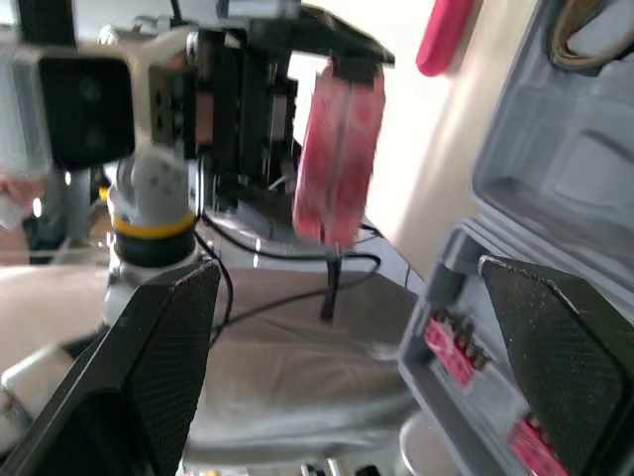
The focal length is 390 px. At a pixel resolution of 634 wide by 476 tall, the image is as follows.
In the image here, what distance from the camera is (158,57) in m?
0.159

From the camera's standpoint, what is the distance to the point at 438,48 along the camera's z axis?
10.26 inches

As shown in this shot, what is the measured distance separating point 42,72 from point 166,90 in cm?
4.3

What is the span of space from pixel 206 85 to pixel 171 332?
119mm

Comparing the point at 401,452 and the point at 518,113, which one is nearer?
the point at 518,113

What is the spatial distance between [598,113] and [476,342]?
128 millimetres

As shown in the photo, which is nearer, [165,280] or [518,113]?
[165,280]

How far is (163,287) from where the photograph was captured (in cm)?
7.3

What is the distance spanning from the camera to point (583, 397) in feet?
0.212

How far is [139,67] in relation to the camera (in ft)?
0.506

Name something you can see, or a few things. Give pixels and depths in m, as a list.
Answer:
- pink screwdriver handle (447, 36): 0.257 m

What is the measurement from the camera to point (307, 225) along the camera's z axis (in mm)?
123

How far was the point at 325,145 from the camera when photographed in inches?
4.43

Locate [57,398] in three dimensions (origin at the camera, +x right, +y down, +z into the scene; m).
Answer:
(-0.038, 0.023, 0.056)

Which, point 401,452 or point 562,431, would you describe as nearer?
point 562,431

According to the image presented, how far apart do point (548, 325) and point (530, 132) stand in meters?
0.154

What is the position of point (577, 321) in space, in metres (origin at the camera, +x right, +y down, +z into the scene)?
(0.043, 0.014, 0.064)

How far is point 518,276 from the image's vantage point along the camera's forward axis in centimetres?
8.3
